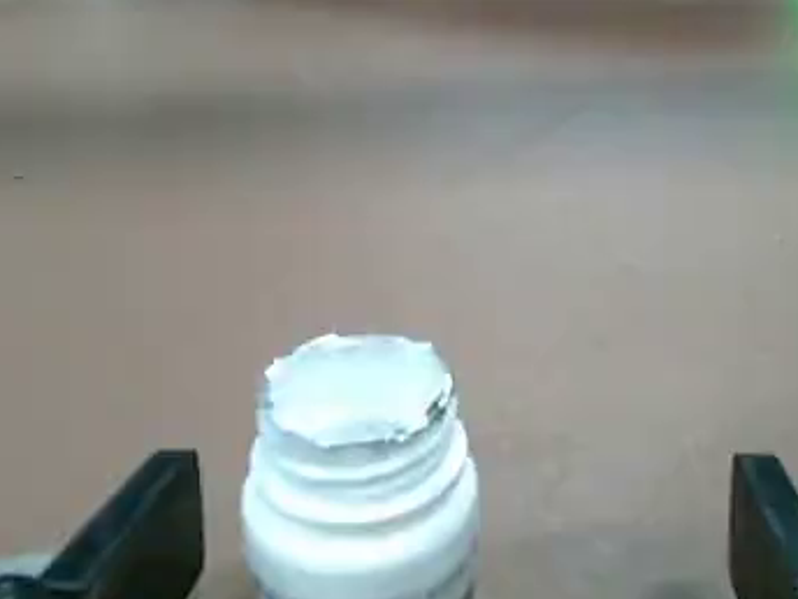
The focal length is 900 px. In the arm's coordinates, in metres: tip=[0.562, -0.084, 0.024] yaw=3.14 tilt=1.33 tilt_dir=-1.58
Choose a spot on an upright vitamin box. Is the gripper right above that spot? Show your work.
Upright vitamin box: pixel (358, 521)
Where the gripper would land: (473, 571)
Gap right in the picture ≈ -0.012 m
Gap up in the picture ≈ -0.035 m (measured in the arm's xy plane; from this camera angle, the point appears above the landing spot)
Picture right, in the arm's axes = (cos(yaw), sin(yaw)) = (cos(3.14), sin(3.14)) = (-1.000, 0.002)
Picture up, in the arm's axes = (-sin(yaw), cos(yaw)) = (-0.002, -1.000)
Move = gap right · picture right + gap up · picture up = -0.012 · (-1.000, 0.002) + (-0.035) · (-0.002, -1.000) = (0.012, 0.035) m
Target = tip + move = (0.562, -0.084) + (0.012, 0.035) = (0.574, -0.049) m
Length of the move = √(0.012² + 0.035²) = 0.037 m
Lined up (within 0.02 m)? 0.037 ≥ 0.02, so no
